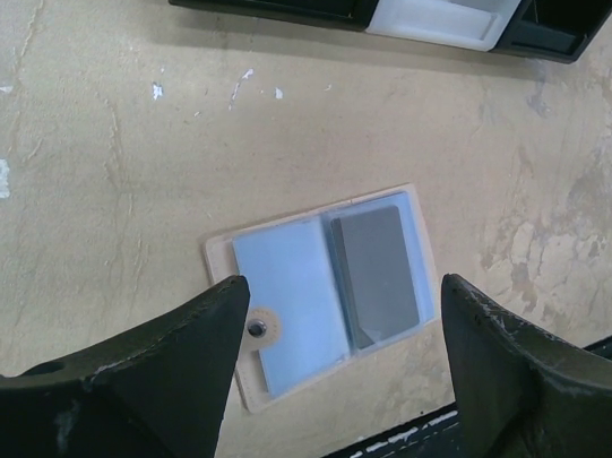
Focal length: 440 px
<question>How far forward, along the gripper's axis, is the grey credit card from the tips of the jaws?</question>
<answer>96mm</answer>
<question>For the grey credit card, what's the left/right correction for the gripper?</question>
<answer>Right 11mm</answer>
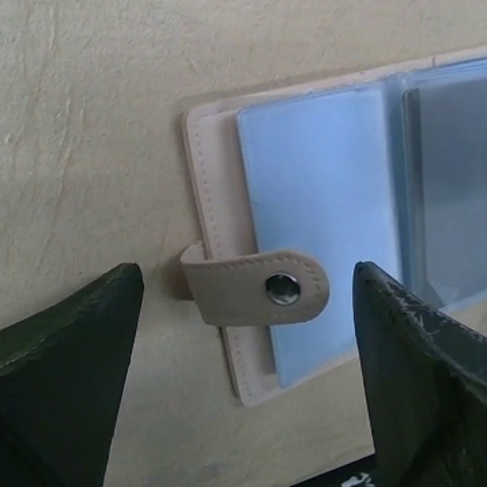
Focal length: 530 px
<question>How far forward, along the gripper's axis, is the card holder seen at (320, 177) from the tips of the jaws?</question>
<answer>38mm</answer>
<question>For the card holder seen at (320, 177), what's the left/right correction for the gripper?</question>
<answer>Right 23mm</answer>
